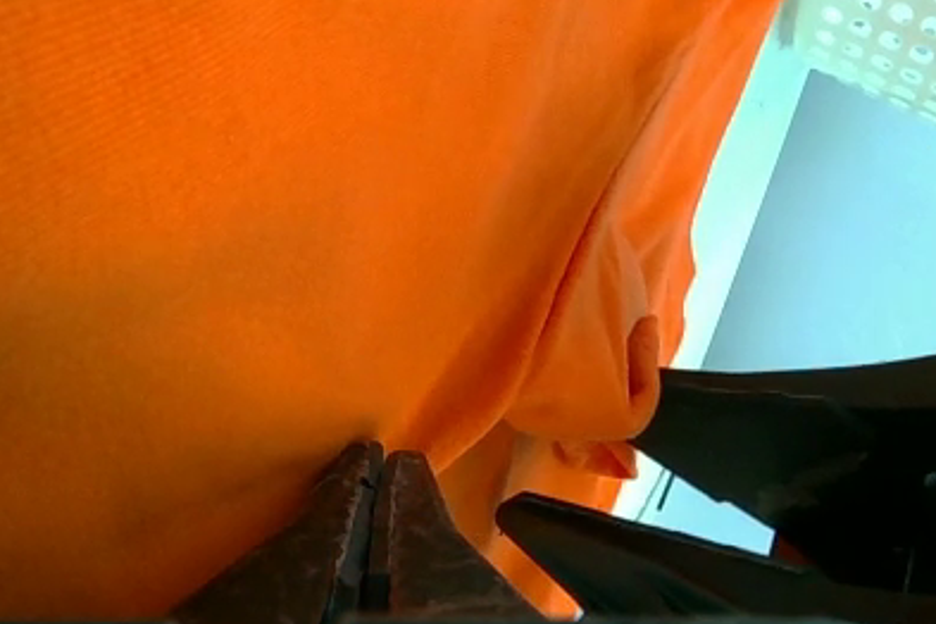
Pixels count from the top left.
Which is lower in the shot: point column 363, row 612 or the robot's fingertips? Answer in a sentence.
Point column 363, row 612 is lower in the shot.
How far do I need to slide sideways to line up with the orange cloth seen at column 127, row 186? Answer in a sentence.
Compared with the fingertips, the orange cloth seen at column 127, row 186 sits off to the side by 1.9cm to the left.
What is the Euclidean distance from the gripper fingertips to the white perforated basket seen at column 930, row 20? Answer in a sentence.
The gap from the gripper tips to the white perforated basket seen at column 930, row 20 is around 31.8cm.
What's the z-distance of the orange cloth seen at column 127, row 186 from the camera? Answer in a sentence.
The orange cloth seen at column 127, row 186 has a depth from the camera of 7.9cm.
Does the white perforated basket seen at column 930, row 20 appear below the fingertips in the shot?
No.
